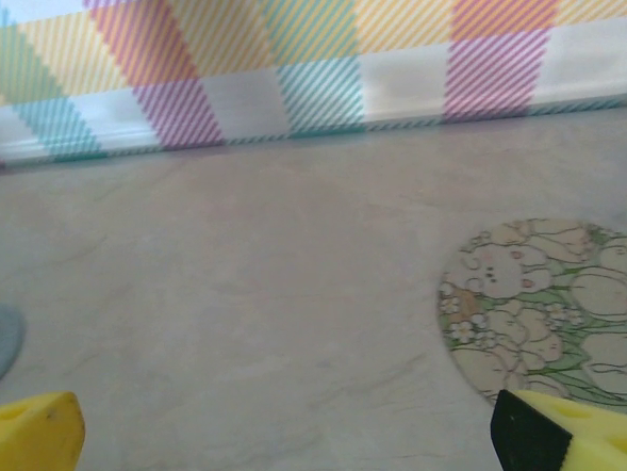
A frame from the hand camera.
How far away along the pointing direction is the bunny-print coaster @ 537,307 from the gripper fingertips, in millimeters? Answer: 199
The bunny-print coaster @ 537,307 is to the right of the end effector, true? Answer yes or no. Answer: Yes.
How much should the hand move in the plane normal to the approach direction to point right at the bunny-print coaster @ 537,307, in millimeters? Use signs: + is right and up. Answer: 192, -103
